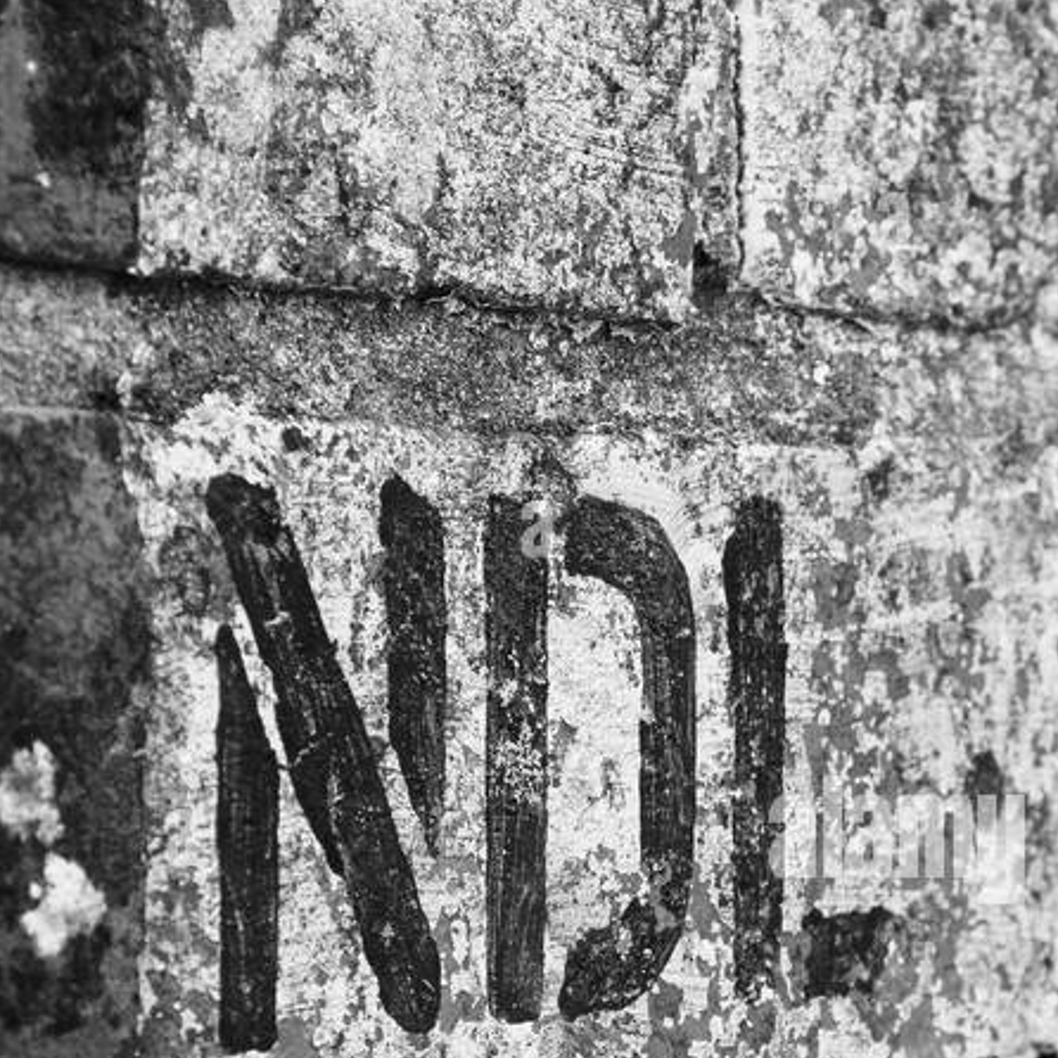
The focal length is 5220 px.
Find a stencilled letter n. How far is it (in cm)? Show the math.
Pixel: (314, 765)
Edges: (271, 492), (271, 1042)
Apparent span = 1042 - 492 = 550 px
True span ≈ 5.2 cm
Distance from the camera = focal length * true span / apparent span = 5220 * 5.2 / 550 = 49.4 cm
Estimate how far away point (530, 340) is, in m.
0.512
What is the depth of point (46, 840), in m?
0.474
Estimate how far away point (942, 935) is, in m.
0.547
